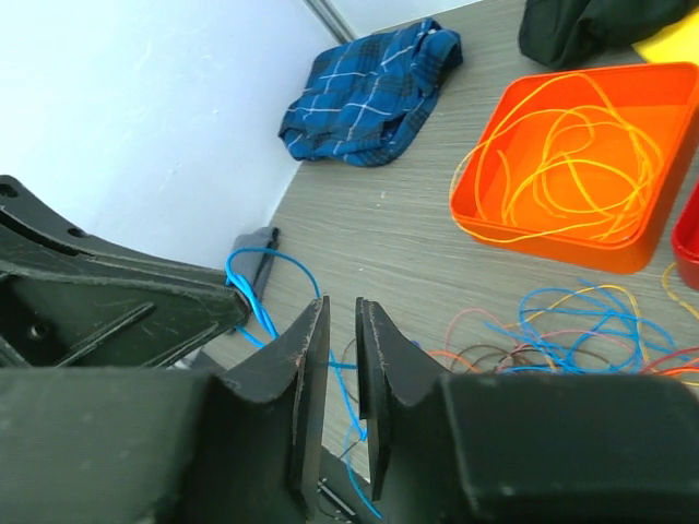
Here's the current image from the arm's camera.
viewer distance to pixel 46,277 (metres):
0.15
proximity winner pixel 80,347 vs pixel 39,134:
pixel 80,347
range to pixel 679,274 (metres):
0.34
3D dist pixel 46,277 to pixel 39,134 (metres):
0.58
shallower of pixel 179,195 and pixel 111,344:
pixel 111,344
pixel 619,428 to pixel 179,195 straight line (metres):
0.79
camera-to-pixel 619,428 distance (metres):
0.03
